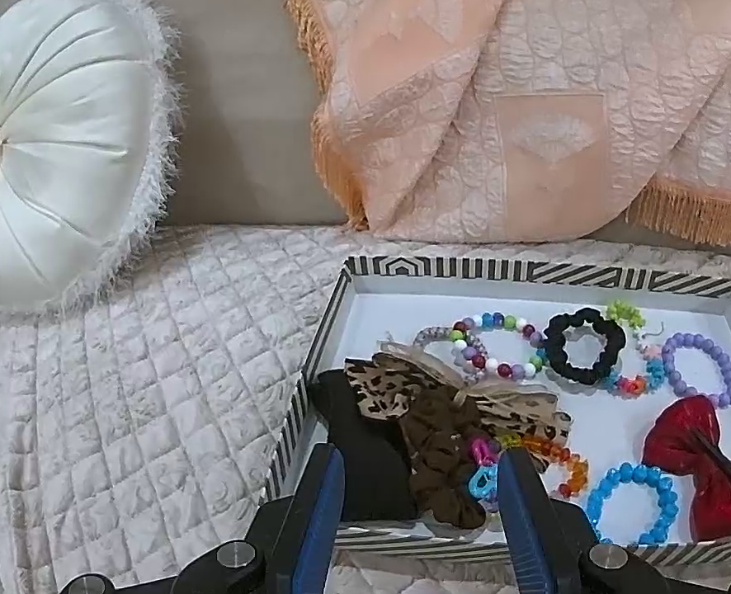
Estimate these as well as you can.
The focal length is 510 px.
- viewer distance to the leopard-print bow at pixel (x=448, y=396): 291mm
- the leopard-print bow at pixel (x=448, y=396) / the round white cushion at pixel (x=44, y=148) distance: 434mm
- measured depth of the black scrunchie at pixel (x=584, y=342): 352mm
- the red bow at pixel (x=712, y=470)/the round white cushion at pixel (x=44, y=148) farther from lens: the round white cushion
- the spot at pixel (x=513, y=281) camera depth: 389mm
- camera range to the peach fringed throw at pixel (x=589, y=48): 368mm
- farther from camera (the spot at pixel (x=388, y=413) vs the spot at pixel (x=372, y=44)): the spot at pixel (x=372, y=44)
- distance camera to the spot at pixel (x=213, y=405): 358mm
